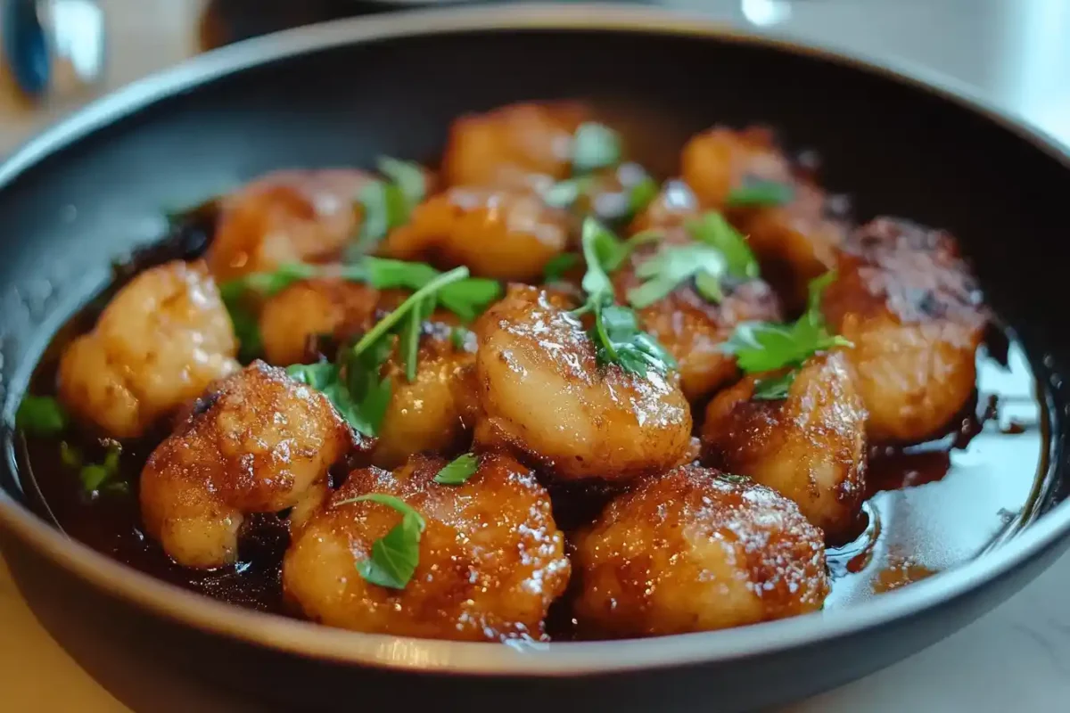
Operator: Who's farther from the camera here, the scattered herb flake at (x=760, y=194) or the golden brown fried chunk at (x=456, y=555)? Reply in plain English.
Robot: Measured from the camera, the farther of the scattered herb flake at (x=760, y=194) and the golden brown fried chunk at (x=456, y=555) is the scattered herb flake.
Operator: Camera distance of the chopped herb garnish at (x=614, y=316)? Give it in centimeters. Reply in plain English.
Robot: In this image, the depth of the chopped herb garnish at (x=614, y=316) is roughly 31.7 centimetres.
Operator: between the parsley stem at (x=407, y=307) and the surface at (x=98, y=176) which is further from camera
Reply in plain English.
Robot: Out of the parsley stem at (x=407, y=307) and the surface at (x=98, y=176), the one further from the camera is the surface at (x=98, y=176).
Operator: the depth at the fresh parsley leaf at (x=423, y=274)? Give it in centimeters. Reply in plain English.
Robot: Judging by eye, the fresh parsley leaf at (x=423, y=274) is 34.3 centimetres from the camera.
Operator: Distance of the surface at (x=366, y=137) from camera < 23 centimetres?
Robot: Nope
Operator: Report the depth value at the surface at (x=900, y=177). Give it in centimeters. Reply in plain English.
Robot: Looking through the camera, the surface at (x=900, y=177) is about 40.5 centimetres away.
